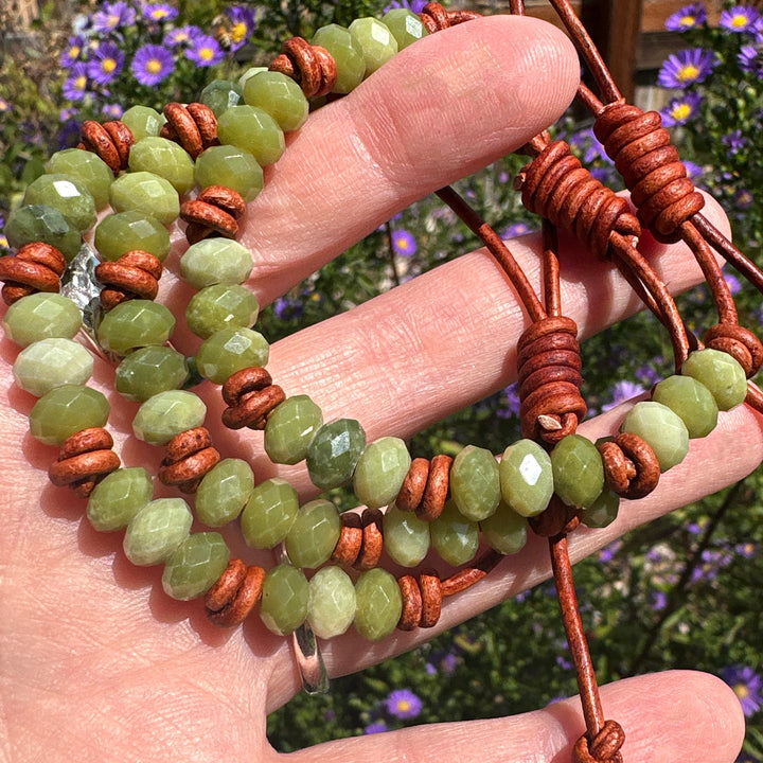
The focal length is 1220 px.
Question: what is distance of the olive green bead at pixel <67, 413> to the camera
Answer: Approximately 16.3 centimetres

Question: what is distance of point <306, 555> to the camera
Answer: Approximately 16.5 centimetres

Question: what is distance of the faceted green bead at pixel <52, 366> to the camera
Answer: Approximately 16.6 centimetres

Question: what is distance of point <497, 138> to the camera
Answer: Approximately 18.2 centimetres

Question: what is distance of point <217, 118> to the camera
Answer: Approximately 18.6 centimetres

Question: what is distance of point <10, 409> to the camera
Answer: Approximately 17.0 centimetres

